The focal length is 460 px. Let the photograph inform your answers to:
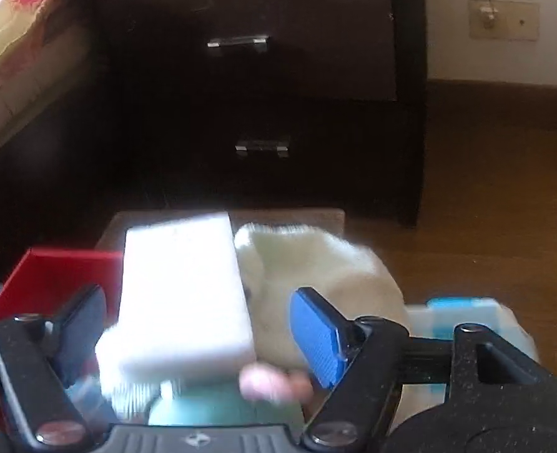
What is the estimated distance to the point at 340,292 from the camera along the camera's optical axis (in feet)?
0.886

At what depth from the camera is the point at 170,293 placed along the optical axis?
20.9 cm

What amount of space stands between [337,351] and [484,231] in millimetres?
764

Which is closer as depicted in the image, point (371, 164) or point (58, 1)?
point (58, 1)

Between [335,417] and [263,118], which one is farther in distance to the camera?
[263,118]

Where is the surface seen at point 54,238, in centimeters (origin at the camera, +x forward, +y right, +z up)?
(66.3, -34.4, -2.3)

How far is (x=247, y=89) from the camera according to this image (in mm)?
687

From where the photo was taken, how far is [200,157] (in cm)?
80.5

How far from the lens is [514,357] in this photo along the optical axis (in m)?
0.082

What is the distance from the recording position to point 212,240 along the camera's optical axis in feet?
0.785

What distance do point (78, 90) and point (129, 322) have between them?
620 millimetres

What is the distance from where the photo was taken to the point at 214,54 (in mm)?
653

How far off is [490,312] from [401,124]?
399 mm

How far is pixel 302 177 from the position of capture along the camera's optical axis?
78.2 centimetres

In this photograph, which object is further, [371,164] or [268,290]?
[371,164]

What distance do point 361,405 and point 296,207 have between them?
0.763 meters

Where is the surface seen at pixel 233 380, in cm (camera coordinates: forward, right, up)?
(18.6, -1.7, -6.4)
